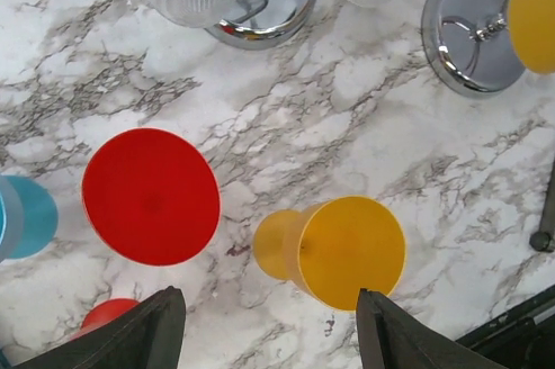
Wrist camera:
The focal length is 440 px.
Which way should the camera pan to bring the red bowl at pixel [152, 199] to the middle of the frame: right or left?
left
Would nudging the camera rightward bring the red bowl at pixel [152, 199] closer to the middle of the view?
no
